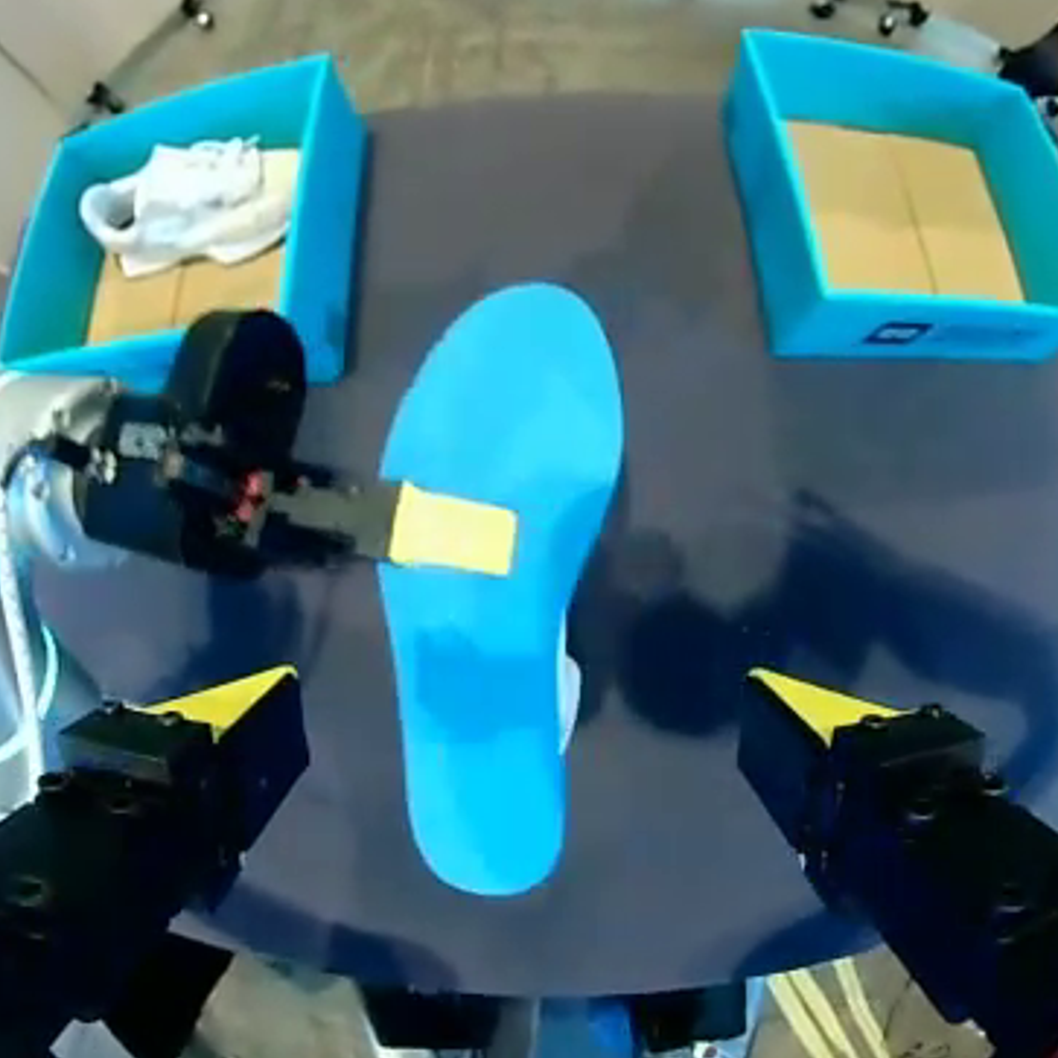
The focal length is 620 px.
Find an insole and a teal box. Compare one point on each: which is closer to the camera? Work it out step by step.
Insole: pixel (505, 418), depth ~ 23.3 cm
Teal box: pixel (791, 77), depth ~ 51.4 cm
Compare the depths: 23.3 < 51.4
Closer to the camera: insole
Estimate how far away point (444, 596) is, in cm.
21.0
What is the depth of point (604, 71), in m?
1.521
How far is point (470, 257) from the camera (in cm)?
58.3
